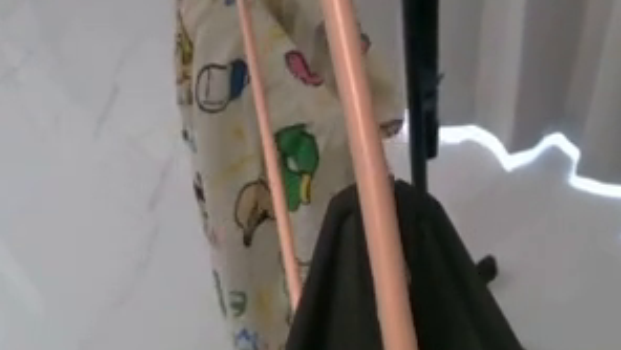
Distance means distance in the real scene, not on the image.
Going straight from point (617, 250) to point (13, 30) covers 1.8 meters.
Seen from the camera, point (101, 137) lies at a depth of 1.8 meters.
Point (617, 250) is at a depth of 1.4 meters.
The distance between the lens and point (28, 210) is 1.6 meters.
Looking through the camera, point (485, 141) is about 1.6 meters away.
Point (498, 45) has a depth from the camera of 1.5 meters.
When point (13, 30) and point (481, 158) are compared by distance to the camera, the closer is point (481, 158).
